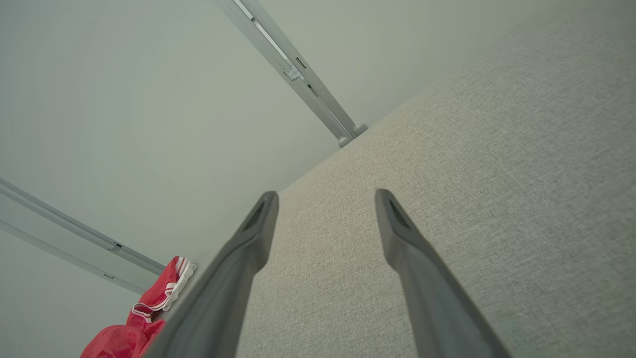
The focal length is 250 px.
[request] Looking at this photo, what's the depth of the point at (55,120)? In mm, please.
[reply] 691 mm
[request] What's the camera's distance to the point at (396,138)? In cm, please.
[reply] 32.4 cm
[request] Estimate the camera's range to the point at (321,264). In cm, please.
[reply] 25.8 cm
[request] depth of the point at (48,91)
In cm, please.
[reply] 64.9 cm
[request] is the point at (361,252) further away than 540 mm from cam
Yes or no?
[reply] no
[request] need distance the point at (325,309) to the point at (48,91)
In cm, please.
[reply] 94.7 cm
